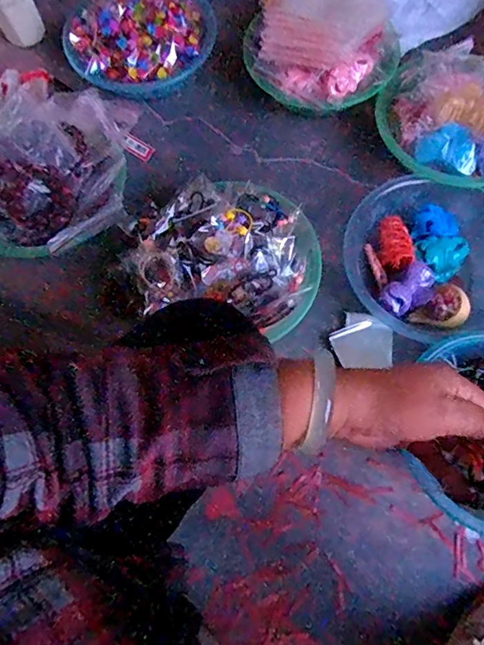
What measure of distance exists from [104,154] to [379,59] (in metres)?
0.442

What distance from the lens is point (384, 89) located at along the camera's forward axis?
0.691m

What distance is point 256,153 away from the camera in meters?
0.748

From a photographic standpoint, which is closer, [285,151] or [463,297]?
[463,297]

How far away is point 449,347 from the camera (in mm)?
591

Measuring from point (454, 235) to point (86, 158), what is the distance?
53.1 cm

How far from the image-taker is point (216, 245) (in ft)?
1.834

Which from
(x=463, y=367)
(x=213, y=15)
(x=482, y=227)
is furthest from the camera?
(x=213, y=15)

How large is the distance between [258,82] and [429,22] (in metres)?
0.341

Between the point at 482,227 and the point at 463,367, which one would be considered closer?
the point at 463,367

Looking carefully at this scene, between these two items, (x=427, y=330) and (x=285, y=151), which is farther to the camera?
(x=285, y=151)

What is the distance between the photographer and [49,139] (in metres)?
0.640

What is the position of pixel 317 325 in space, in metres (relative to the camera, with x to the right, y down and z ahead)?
(0.107, 0.004, 0.654)

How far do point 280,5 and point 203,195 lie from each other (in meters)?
0.322

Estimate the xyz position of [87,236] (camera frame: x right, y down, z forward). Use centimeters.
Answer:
(-20.9, -11.7, 63.1)

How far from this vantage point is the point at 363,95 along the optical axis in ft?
2.263

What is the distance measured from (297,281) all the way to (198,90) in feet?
1.288

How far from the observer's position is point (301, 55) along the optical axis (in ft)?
2.188

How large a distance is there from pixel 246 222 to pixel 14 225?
0.352 m

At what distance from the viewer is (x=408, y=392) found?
307 millimetres

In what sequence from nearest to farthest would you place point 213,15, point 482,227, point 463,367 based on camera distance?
point 463,367 → point 482,227 → point 213,15

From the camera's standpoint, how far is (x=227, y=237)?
0.563 meters

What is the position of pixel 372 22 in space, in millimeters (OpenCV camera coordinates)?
(199, -456, 686)
